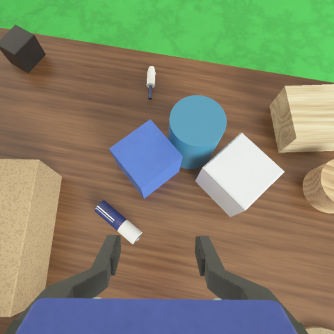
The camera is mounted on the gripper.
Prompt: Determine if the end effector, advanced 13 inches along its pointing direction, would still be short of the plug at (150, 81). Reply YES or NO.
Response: NO

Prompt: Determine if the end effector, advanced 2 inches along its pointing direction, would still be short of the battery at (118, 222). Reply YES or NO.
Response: YES

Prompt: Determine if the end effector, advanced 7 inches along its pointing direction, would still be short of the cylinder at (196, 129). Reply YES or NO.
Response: NO

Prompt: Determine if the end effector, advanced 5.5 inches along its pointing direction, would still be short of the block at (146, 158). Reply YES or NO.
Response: NO

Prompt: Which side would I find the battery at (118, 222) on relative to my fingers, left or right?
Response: left

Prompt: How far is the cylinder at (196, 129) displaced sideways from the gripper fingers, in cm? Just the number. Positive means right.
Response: 3.2

